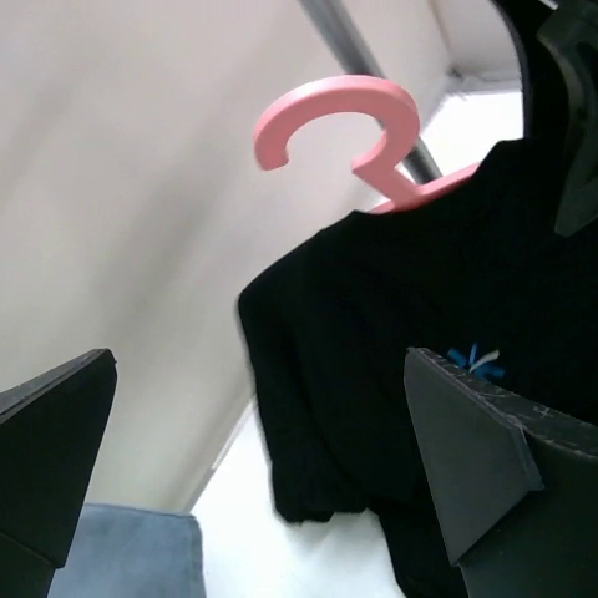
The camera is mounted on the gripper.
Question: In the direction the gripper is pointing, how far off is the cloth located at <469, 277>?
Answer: 127 millimetres forward.

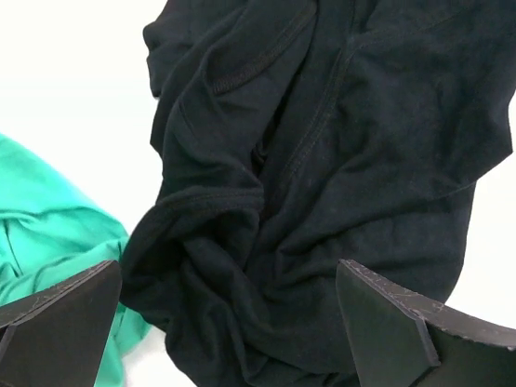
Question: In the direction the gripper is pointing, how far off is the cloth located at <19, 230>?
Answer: 106 millimetres forward.

